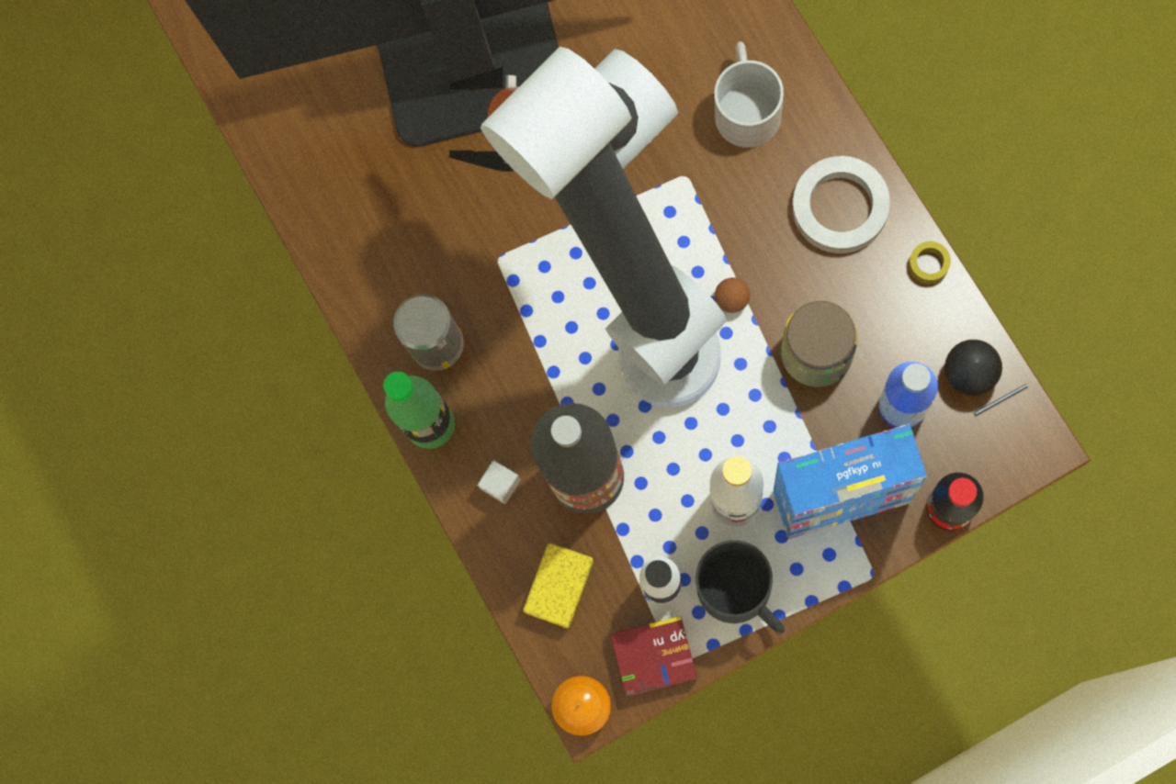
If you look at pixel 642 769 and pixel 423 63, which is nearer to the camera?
pixel 423 63

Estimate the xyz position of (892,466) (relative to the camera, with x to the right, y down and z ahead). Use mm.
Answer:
(326, 80, 2017)

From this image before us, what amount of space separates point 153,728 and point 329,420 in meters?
0.582

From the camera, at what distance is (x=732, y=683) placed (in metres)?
3.041

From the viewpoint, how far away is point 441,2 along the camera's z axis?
2082mm

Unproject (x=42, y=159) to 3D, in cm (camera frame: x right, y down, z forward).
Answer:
(-95.6, -40.8, 330.8)

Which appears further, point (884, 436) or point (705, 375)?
point (705, 375)

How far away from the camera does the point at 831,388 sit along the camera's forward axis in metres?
2.244

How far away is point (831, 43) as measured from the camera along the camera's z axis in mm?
3247

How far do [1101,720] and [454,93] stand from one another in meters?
1.070

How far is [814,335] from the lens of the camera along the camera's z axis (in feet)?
7.081

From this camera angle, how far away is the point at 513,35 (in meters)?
2.352

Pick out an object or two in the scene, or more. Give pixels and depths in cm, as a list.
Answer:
- bottle (418, 409): 210.4 cm

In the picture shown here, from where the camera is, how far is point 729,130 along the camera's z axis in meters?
2.273

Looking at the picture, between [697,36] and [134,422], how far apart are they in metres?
1.340

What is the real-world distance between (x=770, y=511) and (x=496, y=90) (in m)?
0.622

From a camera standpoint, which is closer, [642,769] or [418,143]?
[418,143]

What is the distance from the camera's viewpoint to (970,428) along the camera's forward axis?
7.292ft
